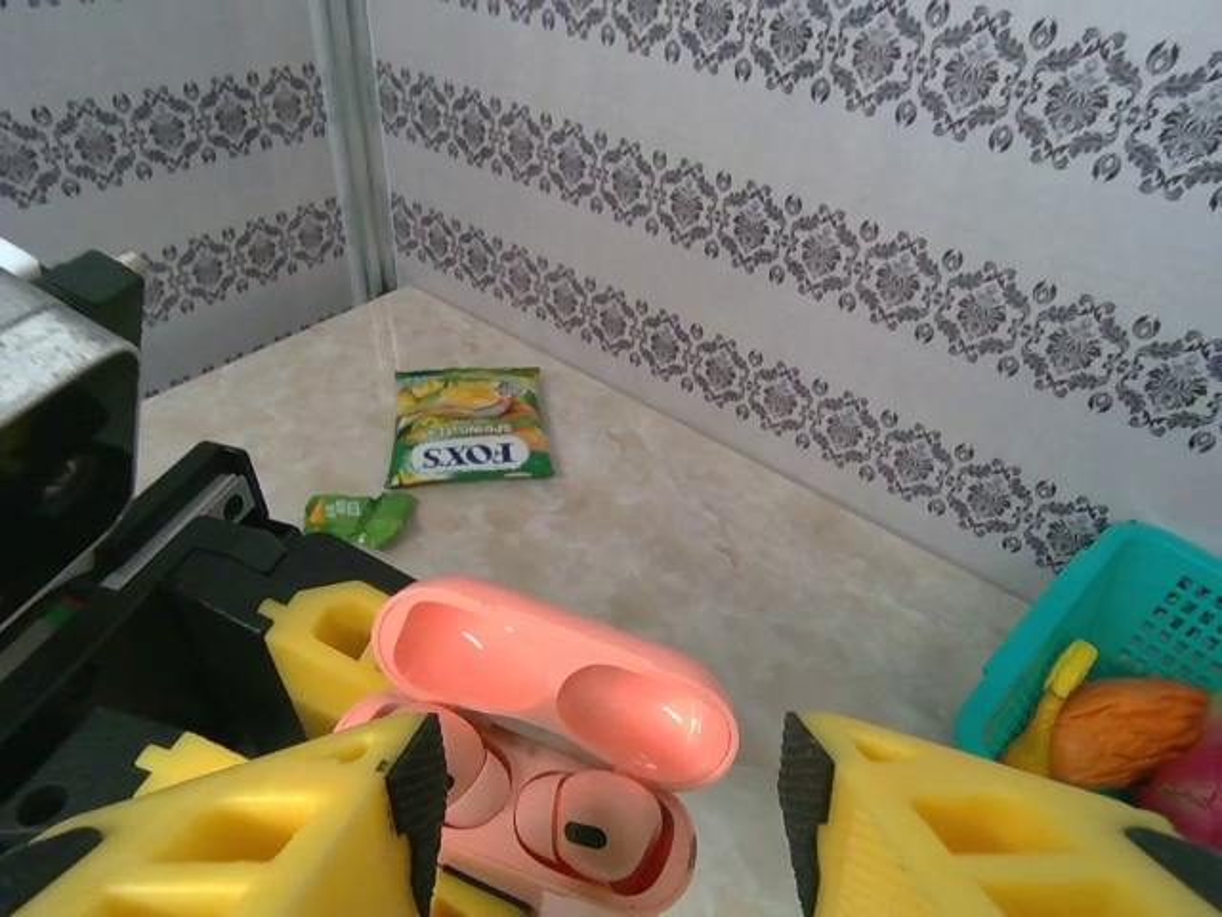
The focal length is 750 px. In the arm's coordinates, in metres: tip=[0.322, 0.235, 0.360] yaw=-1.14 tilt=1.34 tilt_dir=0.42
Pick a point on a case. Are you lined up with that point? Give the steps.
Case: at (554, 831)
Spot straight below the gripper: (601, 859)
Error right in the picture ≈ -0.008 m
Error up in the picture ≈ 0.002 m
Picture right, in the arm's axes = (cos(yaw), sin(yaw)) = (cos(-1.14), sin(-1.14)) = (0.418, -0.909)
Picture up, in the arm's axes = (-sin(yaw), cos(yaw)) = (0.909, 0.418)
Move = error right × picture right + error up × picture up = -0.008 × (0.418, -0.909) + 0.002 × (0.909, 0.418) = (-0.002, 0.008) m
New position = tip + move = (0.322, 0.235) + (-0.002, 0.008) = (0.320, 0.243) m
Length of the move = √((-0.002)² + 0.008²) = 0.008 m
Lined up (within 0.02 m)? 0.008 < 0.02, so yes
